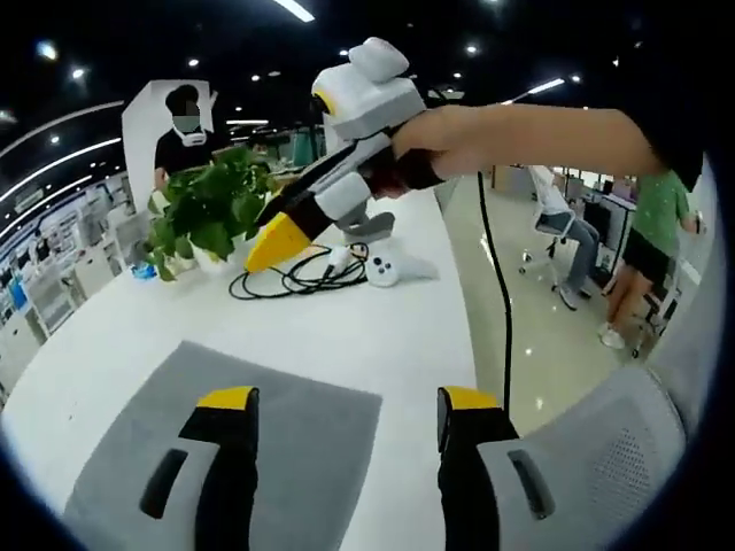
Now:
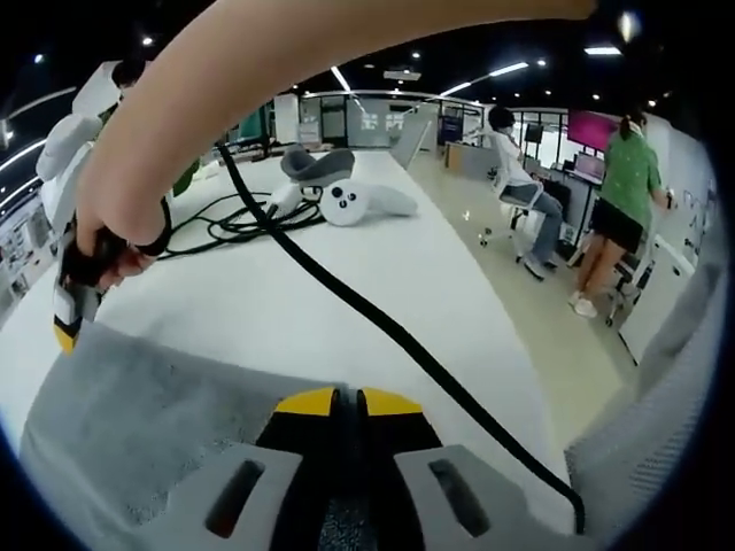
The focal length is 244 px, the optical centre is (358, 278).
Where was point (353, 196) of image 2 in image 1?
[388, 265]
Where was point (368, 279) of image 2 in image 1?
[390, 333]
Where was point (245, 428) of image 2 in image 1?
[315, 412]
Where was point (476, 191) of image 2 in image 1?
[519, 213]
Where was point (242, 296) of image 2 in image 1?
[312, 338]
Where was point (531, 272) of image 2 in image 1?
[564, 302]
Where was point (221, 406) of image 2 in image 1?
[302, 401]
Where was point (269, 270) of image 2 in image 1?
[329, 321]
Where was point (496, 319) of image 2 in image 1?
[464, 367]
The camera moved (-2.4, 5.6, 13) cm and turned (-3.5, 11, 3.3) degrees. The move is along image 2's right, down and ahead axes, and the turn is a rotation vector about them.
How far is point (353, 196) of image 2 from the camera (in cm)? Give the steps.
In image 1: (388, 265)
Lens distortion: small
With the camera's turn undone = (388, 265) rotated by (3.5, -11, -3.3) degrees = (340, 250)
Parallax in y = 250 - 196 = 54 px
Pixels from centre = 250 - 278 = -28 px
Depth = (focal length * move down - pixels from centre * move ahead) / parallax = (244 * 5.6 - (-28) * 13) / 54 = (1366.4 - (-364)) / 54 = 1730.4 / 54 = 32.0 cm
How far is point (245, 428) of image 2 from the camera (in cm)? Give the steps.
In image 1: (315, 412)
Lens distortion: too large to triangulate
Estimated depth ≈ 10.1 cm
